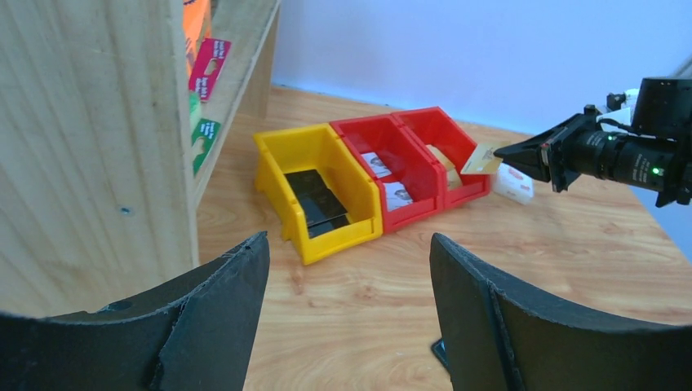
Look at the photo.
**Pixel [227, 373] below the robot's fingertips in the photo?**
Yes.

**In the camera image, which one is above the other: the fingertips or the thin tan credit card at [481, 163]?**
The thin tan credit card at [481, 163].

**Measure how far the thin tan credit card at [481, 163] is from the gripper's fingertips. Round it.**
Roughly 44 cm.

